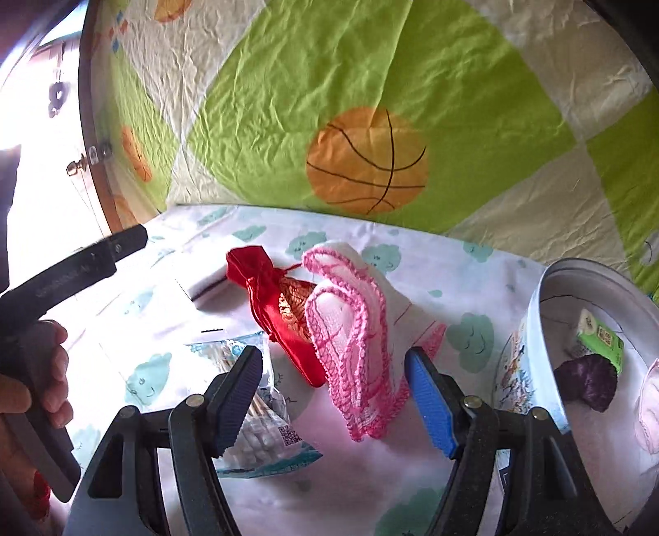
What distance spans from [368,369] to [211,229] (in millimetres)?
350

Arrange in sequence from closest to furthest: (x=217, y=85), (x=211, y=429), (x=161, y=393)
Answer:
1. (x=211, y=429)
2. (x=161, y=393)
3. (x=217, y=85)

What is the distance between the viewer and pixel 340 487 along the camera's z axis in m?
0.108

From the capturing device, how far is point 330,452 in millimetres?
125

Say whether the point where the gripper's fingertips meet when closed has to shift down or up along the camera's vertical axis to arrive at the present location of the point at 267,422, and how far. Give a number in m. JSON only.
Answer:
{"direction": "down", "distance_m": 0.035}

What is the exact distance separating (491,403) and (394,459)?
81 millimetres

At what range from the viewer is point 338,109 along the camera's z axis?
9.02 inches

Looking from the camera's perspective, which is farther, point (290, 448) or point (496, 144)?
point (496, 144)

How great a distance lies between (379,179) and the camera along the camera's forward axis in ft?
0.921

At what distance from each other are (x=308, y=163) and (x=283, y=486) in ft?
1.058

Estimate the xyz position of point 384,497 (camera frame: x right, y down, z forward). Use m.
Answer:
(0.029, 0.118, 0.101)

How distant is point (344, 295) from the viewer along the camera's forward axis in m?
0.116

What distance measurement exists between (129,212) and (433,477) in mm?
937

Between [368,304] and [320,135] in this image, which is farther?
[320,135]

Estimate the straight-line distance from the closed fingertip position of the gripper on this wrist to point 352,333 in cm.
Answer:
2.3

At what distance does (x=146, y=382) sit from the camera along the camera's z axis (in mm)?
157

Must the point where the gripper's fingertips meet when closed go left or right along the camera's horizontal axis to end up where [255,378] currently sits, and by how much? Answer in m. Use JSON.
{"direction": "left", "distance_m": 0.035}

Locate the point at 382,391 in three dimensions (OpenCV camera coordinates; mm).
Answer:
(25, 53, 117)

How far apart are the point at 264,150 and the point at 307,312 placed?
273 millimetres

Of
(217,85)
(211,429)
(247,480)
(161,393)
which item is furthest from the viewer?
(217,85)

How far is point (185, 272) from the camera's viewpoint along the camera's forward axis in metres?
0.233

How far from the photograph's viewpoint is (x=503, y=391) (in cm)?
12.8

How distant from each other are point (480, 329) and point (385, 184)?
7.65 inches

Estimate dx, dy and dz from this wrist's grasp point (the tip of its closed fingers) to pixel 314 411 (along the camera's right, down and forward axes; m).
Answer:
(-0.012, 0.045, 0.018)

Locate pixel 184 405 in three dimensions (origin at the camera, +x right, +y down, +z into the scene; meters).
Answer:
(-0.049, 0.040, 0.066)

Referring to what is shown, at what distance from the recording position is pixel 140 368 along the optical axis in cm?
16.7

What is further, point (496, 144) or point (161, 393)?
point (496, 144)
